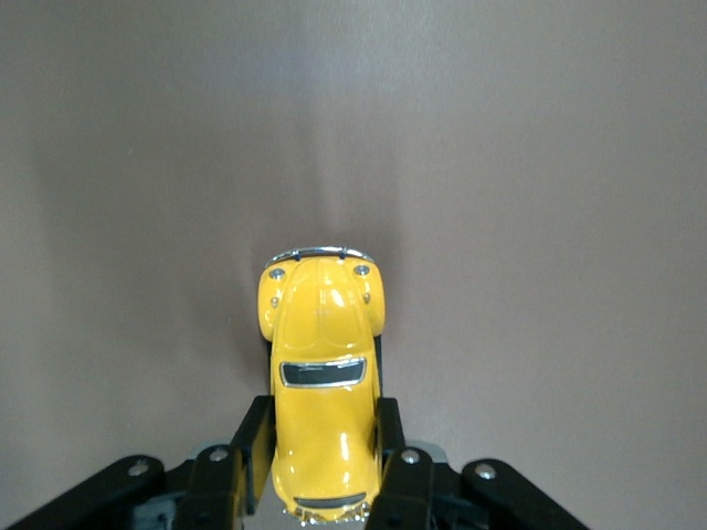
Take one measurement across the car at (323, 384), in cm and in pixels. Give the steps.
Real size ≈ 3.7 cm
Edge pixels: (271, 389), (380, 380)
Size in pixels = √((380 − 271)² + (389 − 380)²) = 109 px
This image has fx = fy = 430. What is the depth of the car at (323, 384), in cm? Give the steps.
Depth = focal length × real size / size in pixels = 430 × 3.7 / 109 = 14.6 cm
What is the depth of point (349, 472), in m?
0.14
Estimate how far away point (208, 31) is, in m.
0.16
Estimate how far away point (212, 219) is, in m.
0.16
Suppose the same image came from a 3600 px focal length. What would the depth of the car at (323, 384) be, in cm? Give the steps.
Depth = focal length × real size / size in pixels = 3600 × 3.7 / 109 = 122.2 cm
